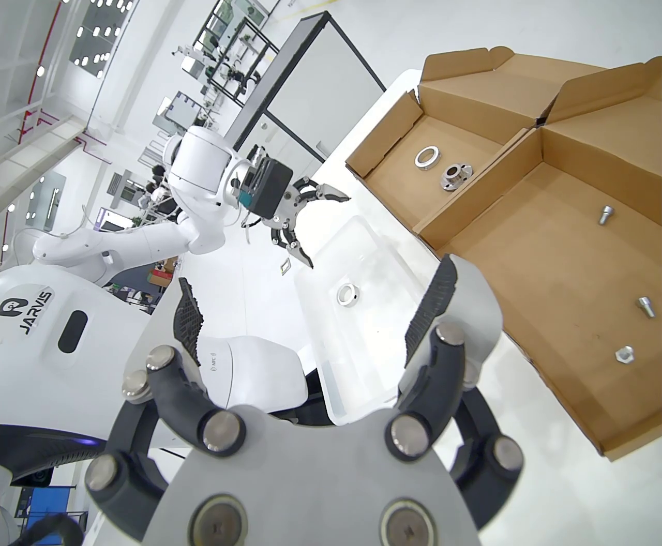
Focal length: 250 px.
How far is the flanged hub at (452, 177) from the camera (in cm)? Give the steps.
True size ≈ 5.9 cm
Edge pixels: (442, 187), (467, 164)
Size in pixels = √((467 - 442)² + (187 - 164)²) = 34 px
Depth = focal length × true size / size in pixels = 250 × 5.9 / 34 = 43.4 cm
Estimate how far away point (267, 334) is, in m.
2.047
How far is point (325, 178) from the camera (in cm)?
80.1
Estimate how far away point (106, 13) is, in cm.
393.1
